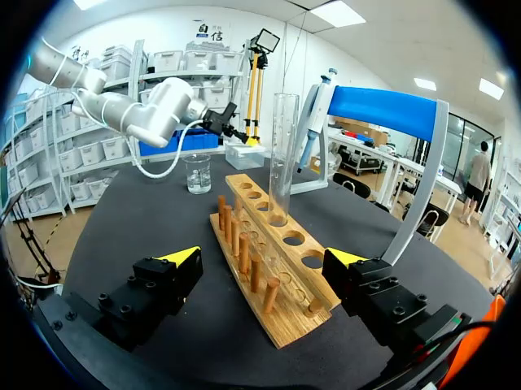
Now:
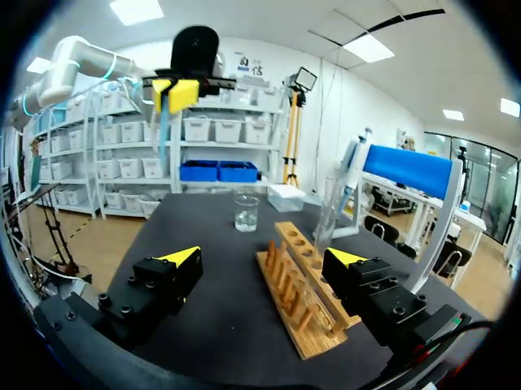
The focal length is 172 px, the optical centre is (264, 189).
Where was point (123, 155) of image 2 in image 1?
[83, 142]
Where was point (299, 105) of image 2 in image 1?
[261, 67]
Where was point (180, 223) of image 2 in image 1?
[131, 195]
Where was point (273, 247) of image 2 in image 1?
[222, 204]
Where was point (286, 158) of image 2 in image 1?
[247, 120]
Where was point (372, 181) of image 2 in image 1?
[339, 140]
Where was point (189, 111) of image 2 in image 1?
[145, 83]
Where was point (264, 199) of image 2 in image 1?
[221, 158]
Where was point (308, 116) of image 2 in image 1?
[270, 78]
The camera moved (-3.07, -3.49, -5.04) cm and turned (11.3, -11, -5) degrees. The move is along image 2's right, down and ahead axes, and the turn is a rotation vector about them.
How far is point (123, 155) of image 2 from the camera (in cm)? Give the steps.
In image 1: (83, 142)
Lens distortion: too large to triangulate
Depth by eye: about 178.9 cm
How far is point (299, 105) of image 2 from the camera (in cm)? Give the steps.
In image 1: (261, 67)
Lens distortion: too large to triangulate
Depth by eye: about 188.1 cm
